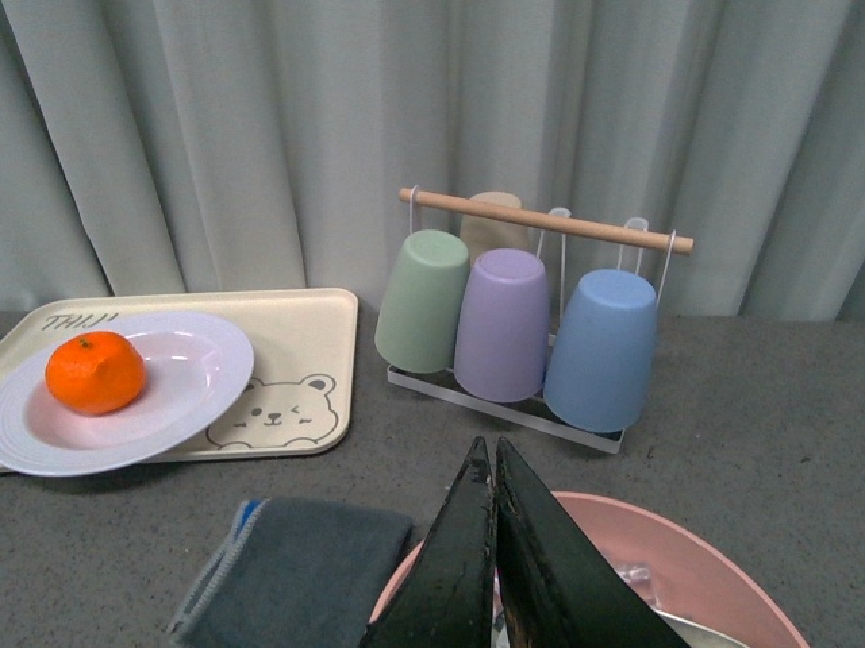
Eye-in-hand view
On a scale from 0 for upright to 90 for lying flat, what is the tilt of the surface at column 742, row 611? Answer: About 21 degrees
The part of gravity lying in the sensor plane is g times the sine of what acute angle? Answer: About 58 degrees
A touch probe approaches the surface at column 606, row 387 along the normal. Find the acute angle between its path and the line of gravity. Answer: About 87 degrees
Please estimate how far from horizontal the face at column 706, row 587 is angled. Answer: About 74 degrees
